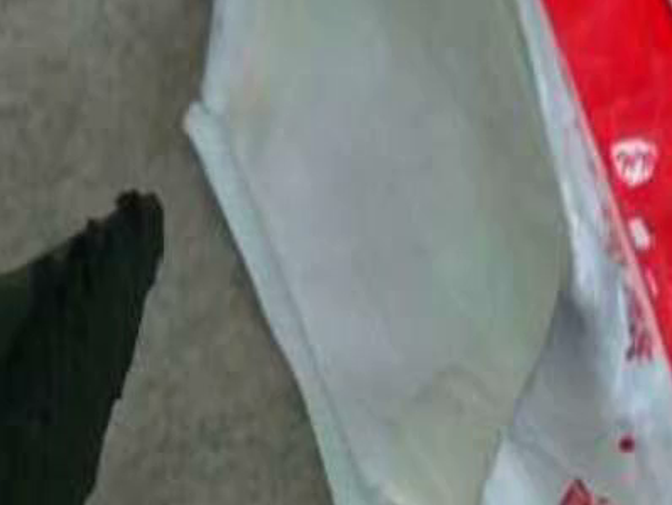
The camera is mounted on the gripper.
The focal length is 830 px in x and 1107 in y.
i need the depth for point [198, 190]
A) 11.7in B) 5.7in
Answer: B)
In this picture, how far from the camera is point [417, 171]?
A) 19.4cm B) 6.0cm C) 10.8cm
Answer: C)
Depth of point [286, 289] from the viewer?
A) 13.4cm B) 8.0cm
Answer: A)
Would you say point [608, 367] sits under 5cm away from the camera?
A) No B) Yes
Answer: A)
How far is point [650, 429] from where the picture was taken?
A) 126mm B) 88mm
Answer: B)
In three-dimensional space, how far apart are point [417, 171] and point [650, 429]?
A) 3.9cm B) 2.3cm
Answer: A)
